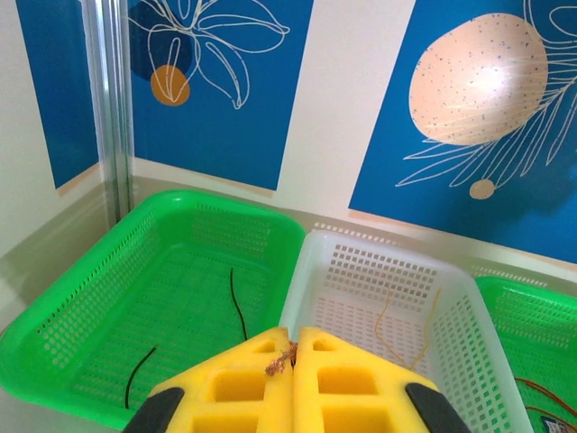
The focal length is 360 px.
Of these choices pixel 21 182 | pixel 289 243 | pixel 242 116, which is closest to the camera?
pixel 21 182

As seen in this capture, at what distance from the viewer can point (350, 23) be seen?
45.5 centimetres

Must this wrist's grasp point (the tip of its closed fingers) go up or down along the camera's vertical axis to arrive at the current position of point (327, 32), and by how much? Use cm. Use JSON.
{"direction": "up", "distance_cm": 27.6}

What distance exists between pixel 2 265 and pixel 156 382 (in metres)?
0.235

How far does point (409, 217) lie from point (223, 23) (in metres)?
0.407

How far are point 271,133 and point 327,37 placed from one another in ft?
0.512

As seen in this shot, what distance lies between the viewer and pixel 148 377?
41.9 centimetres

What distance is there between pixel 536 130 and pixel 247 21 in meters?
0.424

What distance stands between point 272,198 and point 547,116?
1.359 ft

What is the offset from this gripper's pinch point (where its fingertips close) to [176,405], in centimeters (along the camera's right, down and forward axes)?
(-2.1, -0.3, -3.4)

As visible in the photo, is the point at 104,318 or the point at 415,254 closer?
the point at 104,318

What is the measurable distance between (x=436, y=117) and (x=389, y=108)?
0.067 meters

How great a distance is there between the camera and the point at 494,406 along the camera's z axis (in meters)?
0.383

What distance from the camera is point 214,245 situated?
621 millimetres

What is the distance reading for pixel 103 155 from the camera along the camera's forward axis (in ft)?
1.871

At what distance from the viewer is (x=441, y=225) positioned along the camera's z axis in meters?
0.587

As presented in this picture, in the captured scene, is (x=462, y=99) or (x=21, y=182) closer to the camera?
(x=21, y=182)

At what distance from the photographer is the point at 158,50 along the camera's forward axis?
50.7 centimetres

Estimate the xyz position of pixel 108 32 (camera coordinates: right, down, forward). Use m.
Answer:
(-0.247, -0.250, 0.480)

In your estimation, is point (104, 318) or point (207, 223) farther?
point (207, 223)

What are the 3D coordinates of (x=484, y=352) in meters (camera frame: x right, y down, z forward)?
(0.240, 0.167, 0.432)

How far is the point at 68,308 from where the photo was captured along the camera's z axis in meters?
0.393

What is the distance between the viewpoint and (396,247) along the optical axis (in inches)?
22.19

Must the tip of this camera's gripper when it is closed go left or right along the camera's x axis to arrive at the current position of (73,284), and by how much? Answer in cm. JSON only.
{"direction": "left", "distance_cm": 24.7}

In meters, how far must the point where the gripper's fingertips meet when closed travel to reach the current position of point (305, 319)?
0.440

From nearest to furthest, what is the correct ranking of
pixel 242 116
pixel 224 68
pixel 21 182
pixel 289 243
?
pixel 21 182, pixel 224 68, pixel 242 116, pixel 289 243

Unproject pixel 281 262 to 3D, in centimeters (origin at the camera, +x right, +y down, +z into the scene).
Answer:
(-1.2, 7.8, 59.1)
